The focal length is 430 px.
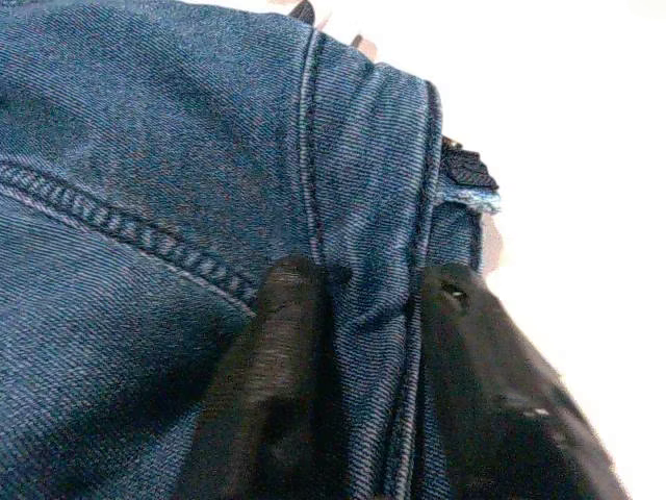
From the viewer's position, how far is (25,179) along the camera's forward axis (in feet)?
0.310

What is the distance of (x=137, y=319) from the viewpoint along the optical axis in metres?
0.079

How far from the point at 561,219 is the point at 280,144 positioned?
0.079 meters

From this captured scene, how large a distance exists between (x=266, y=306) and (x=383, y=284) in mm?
29

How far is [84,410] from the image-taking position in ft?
0.227

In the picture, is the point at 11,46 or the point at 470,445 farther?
the point at 11,46

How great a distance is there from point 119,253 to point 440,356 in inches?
2.68

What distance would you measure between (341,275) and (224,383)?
0.042m

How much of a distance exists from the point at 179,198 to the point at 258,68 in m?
0.037

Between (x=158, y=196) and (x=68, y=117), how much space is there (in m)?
0.031

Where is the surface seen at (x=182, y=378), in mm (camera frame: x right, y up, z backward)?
(-29, -23, -80)

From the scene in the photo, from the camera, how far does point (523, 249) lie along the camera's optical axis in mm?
115

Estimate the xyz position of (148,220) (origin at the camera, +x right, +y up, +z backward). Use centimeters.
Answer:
(-4.2, 0.8, -9.3)

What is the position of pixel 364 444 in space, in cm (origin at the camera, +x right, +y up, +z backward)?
(0.5, -3.5, -7.9)

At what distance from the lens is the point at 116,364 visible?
74 mm

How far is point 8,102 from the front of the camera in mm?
100

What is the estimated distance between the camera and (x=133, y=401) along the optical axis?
74mm

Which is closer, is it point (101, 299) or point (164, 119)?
point (101, 299)

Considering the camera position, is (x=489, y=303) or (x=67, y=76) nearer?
(x=489, y=303)

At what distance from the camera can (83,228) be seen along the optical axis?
0.091 meters

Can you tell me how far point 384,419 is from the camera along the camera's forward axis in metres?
0.080
